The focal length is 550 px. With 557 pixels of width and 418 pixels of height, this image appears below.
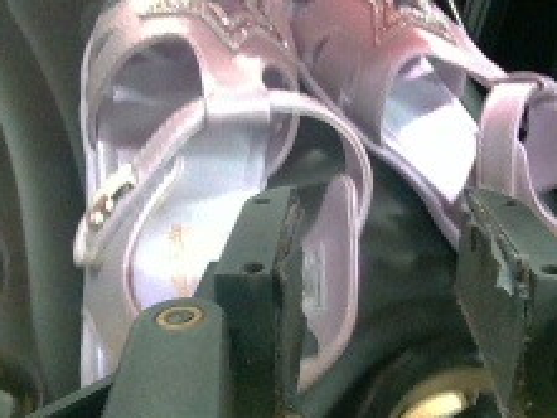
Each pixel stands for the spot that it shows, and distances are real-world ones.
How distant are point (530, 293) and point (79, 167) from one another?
15.6cm

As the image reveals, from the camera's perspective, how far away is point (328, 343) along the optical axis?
0.14 metres

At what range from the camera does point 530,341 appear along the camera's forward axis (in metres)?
0.07

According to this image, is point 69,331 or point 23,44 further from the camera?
point 23,44

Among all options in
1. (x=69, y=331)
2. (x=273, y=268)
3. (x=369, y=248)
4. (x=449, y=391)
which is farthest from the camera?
(x=369, y=248)

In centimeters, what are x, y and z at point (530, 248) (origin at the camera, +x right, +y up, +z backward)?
(4.0, -0.6, -8.3)

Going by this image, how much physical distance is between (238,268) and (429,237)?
6.11 inches

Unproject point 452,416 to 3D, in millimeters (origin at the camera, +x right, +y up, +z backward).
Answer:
(94, -113, -280)

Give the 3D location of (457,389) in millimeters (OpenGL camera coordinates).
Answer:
(65, -66, -189)

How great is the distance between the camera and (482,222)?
3.84 inches

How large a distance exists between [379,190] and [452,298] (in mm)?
53

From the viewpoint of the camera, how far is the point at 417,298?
7.91 inches

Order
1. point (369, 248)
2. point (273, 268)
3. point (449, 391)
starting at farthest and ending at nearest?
point (369, 248) > point (449, 391) > point (273, 268)

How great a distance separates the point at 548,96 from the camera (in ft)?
0.64

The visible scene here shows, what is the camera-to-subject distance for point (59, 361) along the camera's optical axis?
159 millimetres

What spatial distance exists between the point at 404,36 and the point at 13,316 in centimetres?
15.8

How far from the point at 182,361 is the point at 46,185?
0.13 meters

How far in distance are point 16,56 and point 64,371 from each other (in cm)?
11.2

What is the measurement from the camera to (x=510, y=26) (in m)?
1.35

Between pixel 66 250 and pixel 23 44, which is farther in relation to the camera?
pixel 23 44

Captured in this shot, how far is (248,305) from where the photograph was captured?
0.08 meters

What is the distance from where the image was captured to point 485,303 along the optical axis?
92 millimetres

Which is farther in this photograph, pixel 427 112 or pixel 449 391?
pixel 427 112
